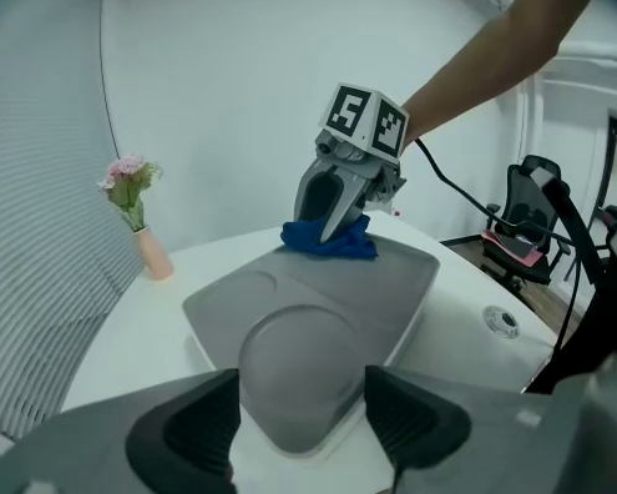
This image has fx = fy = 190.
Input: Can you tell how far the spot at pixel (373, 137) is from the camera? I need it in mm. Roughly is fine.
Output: 175
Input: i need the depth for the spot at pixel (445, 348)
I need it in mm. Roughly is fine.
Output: 187
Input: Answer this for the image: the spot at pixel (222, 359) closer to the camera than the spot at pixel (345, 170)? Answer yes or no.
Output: Yes.
